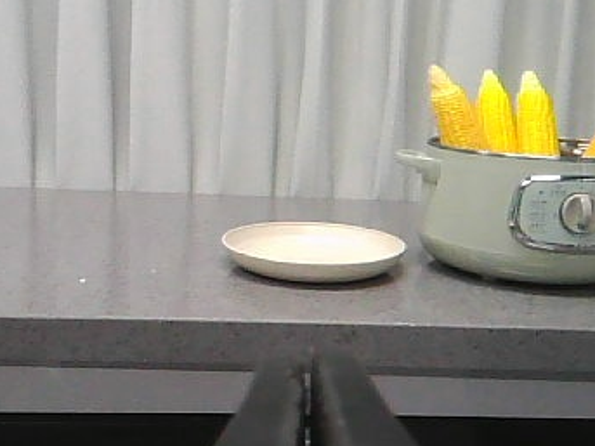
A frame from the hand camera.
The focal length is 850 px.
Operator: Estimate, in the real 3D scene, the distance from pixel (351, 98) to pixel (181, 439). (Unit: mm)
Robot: ~715 mm
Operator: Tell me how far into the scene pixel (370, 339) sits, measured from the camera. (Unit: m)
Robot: It's about 0.74 m away.
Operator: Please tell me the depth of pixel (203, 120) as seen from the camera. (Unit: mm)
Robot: Approximately 1335 mm.
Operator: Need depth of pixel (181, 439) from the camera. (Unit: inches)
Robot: I'd say 30 in.
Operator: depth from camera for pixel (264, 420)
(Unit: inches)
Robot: The camera is 4 in from pixel (264, 420).
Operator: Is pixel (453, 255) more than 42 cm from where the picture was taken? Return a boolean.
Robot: True
